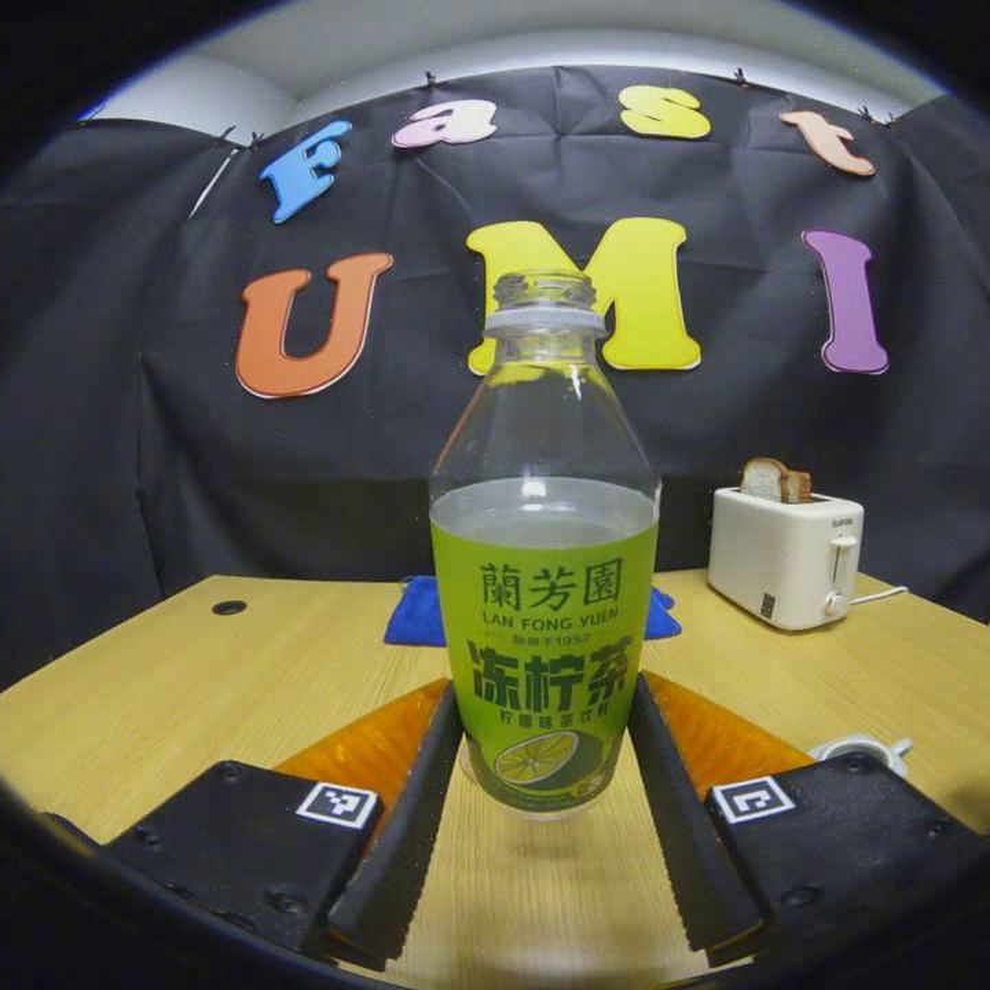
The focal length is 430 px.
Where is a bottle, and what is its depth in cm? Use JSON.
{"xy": [546, 605], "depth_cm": 9.2}
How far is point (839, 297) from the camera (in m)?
0.528
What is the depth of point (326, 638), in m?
0.420
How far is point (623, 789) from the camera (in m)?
0.211
